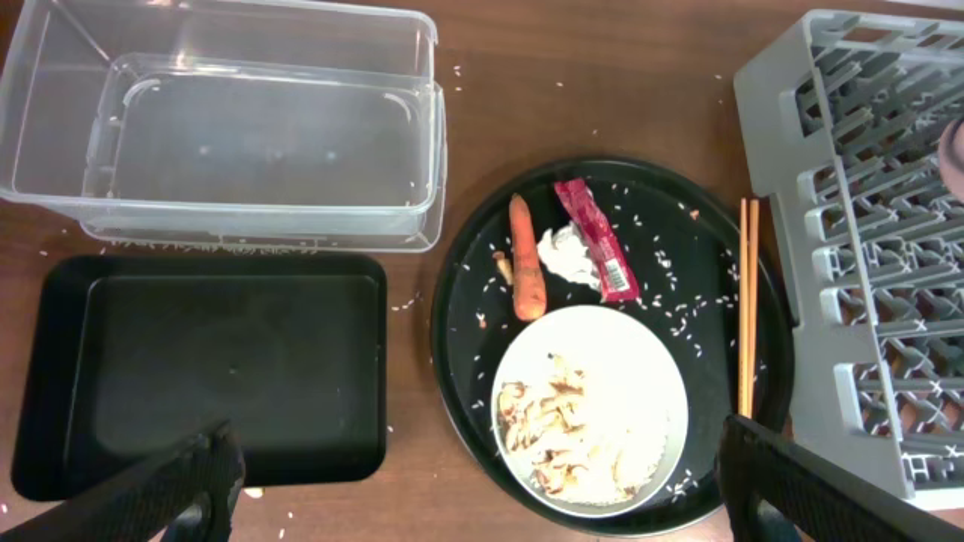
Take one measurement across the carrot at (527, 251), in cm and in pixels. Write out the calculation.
True size: about 11.7 cm
Edges: (525, 201), (531, 319)
Size in pixels = sqrt((531 - 525)^2 + (319 - 201)^2) = 118 px
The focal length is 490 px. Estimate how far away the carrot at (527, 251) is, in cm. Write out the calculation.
Depth = focal length * true size / size in pixels = 490 * 11.7 / 118 = 48.6 cm
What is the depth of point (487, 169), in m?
0.510
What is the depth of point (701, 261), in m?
0.517
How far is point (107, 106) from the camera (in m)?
0.455
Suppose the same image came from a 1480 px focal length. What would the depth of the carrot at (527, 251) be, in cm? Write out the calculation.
Depth = focal length * true size / size in pixels = 1480 * 11.7 / 118 = 146.7 cm
